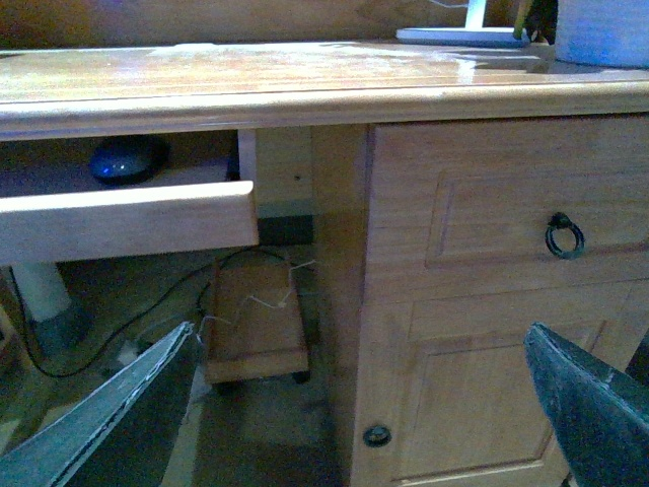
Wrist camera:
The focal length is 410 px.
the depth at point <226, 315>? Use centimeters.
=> 121.5 cm
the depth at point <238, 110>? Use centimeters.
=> 30.8 cm
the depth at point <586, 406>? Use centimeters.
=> 8.1 cm
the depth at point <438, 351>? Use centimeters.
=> 49.8 cm
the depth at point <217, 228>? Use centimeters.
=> 31.9 cm
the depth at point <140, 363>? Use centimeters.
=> 8.1 cm
